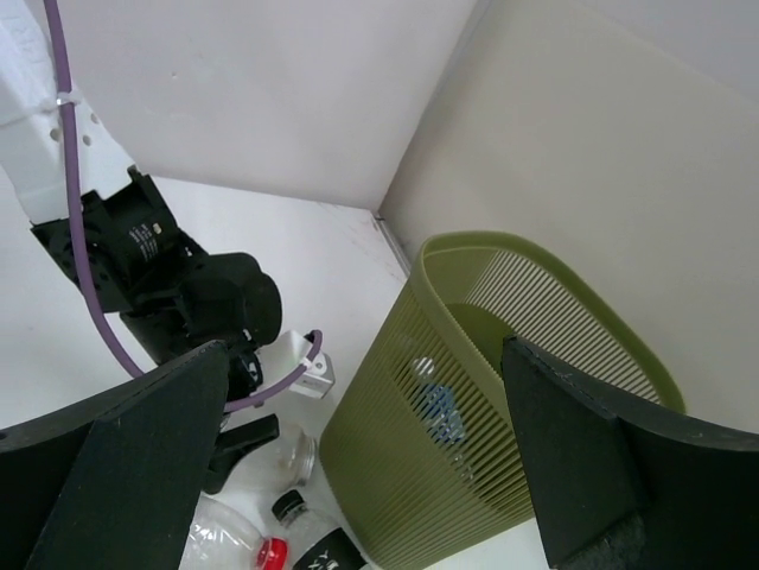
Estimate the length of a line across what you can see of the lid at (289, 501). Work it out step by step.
True span ≈ 3.0 cm
Opposite edges: (274, 514), (299, 494)
Span in the image = √((299 - 274)² + (514 - 494)²) = 32 px
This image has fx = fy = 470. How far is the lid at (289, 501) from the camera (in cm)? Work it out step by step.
Depth = focal length × true span / span in the image = 470 × 3.0 / 32 = 44.1 cm
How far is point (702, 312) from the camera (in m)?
0.531
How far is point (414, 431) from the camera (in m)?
0.405
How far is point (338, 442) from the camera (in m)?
0.514
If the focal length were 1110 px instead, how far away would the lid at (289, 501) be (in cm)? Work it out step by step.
Depth = focal length × true span / span in the image = 1110 × 3.0 / 32 = 104.1 cm
